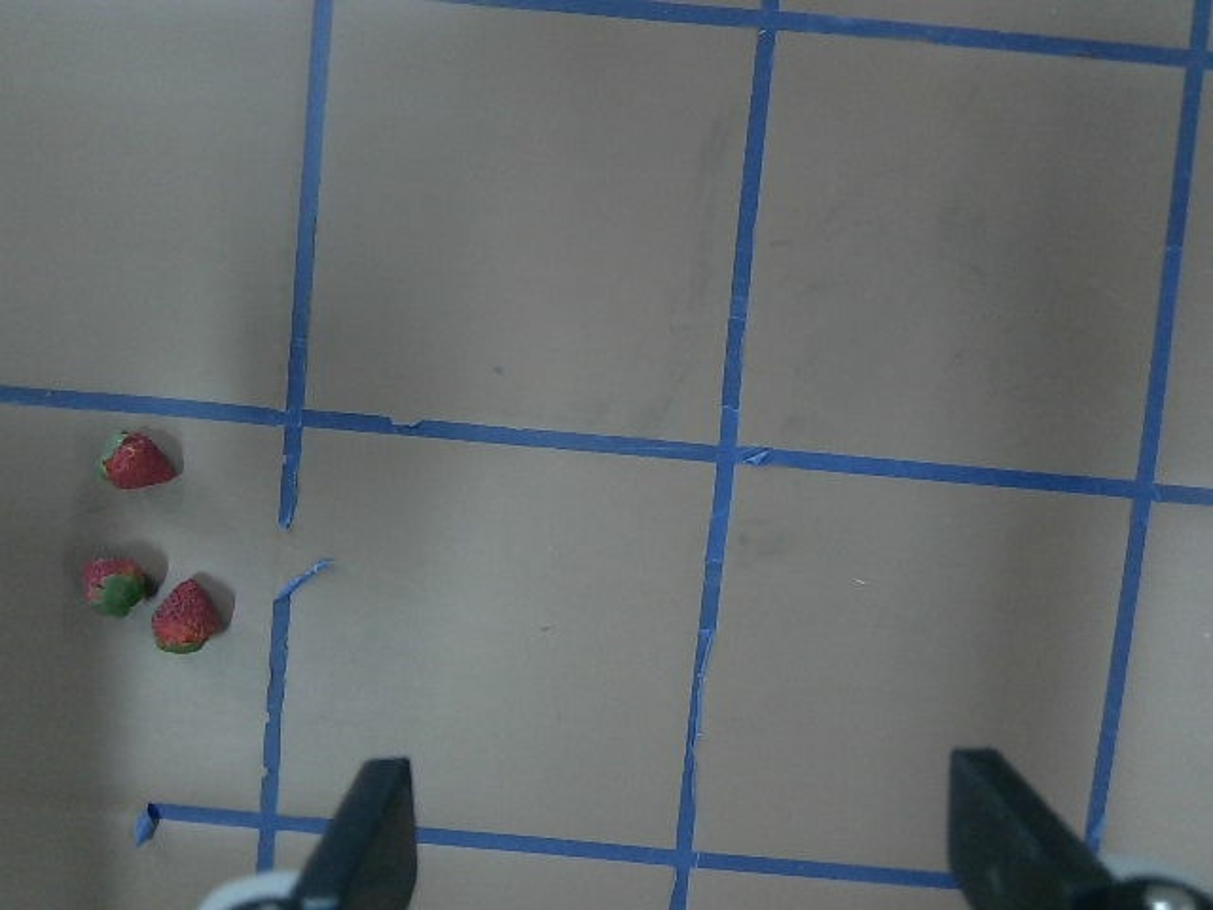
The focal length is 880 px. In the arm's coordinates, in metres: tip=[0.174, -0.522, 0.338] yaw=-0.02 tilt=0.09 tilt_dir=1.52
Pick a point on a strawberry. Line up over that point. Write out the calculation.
Strawberry: at (133, 463)
Where the gripper would land: (636, 552)
Error right in the image ≈ -0.267 m
Error up in the image ≈ 0.058 m
Image right, in the arm's axes = (cos(yaw), sin(yaw)) = (cos(-0.02), sin(-0.02)) = (1.000, -0.020)
Image up, in the arm's axes = (-sin(yaw), cos(yaw)) = (0.020, 1.000)
Move = error right * image right + error up * image up = -0.267 * (1.000, -0.020) + 0.058 * (0.020, 1.000) = (-0.266, 0.063) m
Goal = tip + move = (0.174, -0.522) + (-0.266, 0.063) = (-0.092, -0.459) m
Distance to move = sqrt((-0.266)^2 + 0.063^2) = 0.273 m
Lined up before moving (within 0.02 m)? 0.273 >= 0.02, so no
